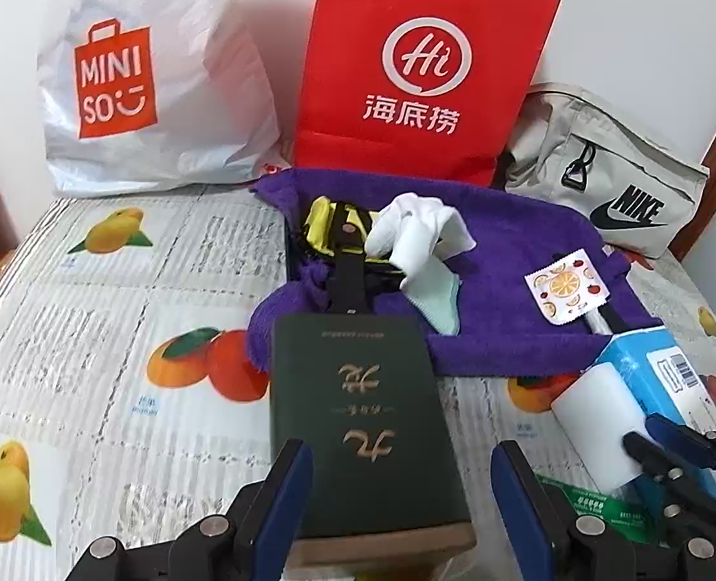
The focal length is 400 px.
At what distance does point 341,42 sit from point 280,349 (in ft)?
0.997

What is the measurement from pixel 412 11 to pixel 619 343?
337 millimetres

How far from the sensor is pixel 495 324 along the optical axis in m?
0.302

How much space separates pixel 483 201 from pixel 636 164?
225 mm

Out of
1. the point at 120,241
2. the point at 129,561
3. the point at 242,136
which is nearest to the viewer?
the point at 129,561

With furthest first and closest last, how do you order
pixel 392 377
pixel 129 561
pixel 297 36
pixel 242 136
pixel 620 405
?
pixel 297 36, pixel 242 136, pixel 620 405, pixel 392 377, pixel 129 561

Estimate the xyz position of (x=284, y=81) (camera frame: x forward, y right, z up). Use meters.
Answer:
(0.421, -0.092, 0.250)

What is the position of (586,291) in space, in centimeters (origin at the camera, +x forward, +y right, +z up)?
(31.0, 20.0, 0.4)

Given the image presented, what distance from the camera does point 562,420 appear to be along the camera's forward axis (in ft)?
0.801

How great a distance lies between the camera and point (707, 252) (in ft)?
1.824

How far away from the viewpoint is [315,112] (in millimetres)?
381

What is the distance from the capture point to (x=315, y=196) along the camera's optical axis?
1.182 feet

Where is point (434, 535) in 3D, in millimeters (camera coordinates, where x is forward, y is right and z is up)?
(128, 27, -92)

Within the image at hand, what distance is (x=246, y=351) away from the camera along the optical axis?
0.239 meters

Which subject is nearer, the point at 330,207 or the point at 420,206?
the point at 420,206

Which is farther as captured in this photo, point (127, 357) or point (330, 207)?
point (330, 207)

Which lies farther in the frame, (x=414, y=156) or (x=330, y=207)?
(x=414, y=156)

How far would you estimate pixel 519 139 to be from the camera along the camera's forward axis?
0.431 metres

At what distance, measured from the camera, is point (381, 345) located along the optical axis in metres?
0.191

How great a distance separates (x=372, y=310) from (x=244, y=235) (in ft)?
0.445

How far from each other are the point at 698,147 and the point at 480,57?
1.764 ft

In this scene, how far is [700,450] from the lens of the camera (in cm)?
15.2

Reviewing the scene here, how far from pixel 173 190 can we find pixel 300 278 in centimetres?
20.2
